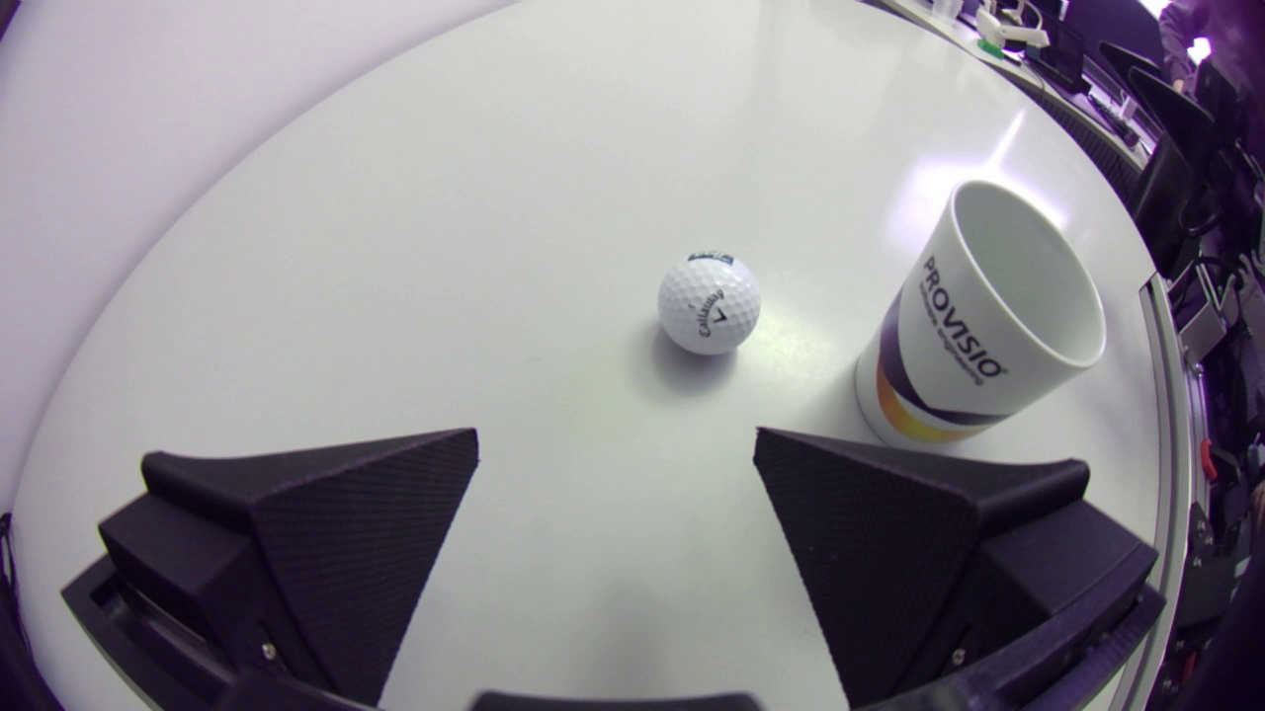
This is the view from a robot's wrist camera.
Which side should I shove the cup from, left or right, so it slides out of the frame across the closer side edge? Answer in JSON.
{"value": "left"}
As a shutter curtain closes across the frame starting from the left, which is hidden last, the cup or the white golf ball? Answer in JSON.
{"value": "the cup"}
